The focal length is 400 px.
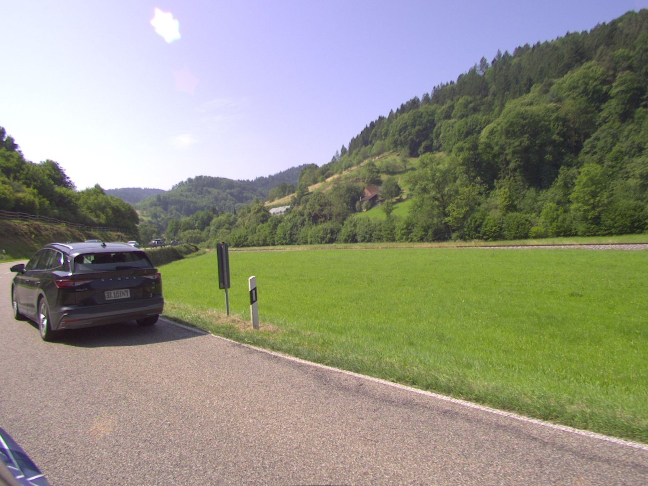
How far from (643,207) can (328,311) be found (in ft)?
264

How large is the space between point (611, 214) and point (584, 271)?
196ft

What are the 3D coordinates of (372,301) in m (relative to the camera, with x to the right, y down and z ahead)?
(2.60, 3.06, 21.58)

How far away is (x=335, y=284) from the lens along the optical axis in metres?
30.4

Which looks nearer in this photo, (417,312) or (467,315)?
(467,315)

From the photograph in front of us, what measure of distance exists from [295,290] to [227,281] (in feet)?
64.0

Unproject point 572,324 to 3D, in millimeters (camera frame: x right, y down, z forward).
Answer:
(8055, 2578, 13159)

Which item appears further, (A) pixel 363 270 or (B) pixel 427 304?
(A) pixel 363 270

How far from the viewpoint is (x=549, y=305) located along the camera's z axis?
1653 centimetres

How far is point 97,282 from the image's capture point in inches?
215

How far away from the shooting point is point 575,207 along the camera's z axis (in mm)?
78370

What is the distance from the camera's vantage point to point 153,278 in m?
5.85

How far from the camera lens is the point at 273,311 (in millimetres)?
19330

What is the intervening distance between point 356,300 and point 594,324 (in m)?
11.5

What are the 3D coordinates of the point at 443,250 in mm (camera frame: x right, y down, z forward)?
(16488, 1069, 55687)

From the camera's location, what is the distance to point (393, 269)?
36.5 meters

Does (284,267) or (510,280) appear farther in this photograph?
(284,267)

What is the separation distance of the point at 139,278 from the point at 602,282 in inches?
935

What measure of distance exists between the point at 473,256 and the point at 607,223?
49880 millimetres

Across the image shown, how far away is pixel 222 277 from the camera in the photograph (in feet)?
29.4

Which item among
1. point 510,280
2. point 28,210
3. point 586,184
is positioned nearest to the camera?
point 510,280

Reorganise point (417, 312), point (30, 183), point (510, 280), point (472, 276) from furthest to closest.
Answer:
point (30, 183) → point (472, 276) → point (510, 280) → point (417, 312)

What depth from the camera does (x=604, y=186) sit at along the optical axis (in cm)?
7683
